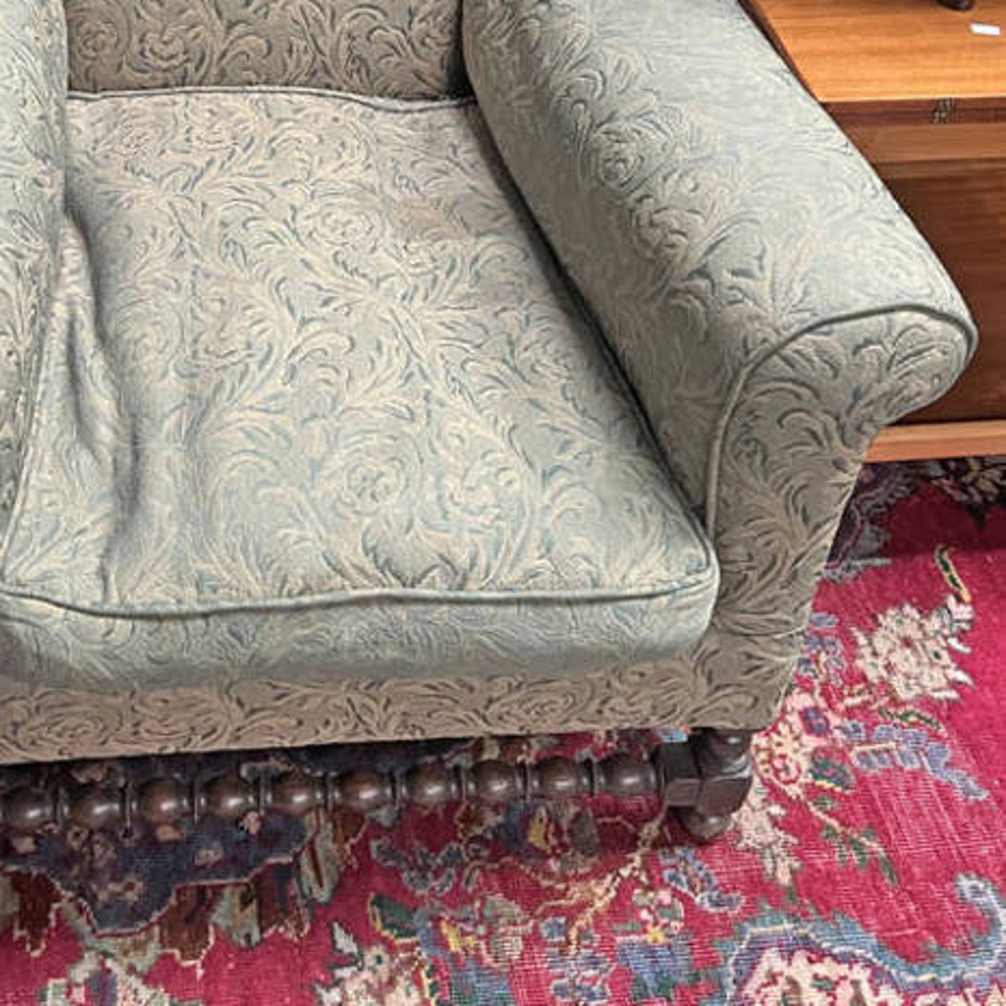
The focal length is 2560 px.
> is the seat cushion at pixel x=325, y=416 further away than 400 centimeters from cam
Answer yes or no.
No.
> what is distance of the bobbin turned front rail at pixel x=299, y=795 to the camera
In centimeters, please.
194.6 centimeters.
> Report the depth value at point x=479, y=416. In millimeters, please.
1869 millimeters.
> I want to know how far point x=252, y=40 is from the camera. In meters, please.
2.243 meters.
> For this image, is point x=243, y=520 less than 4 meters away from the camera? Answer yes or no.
Yes.
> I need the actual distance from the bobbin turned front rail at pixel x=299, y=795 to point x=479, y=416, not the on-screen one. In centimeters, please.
33.4 centimeters.
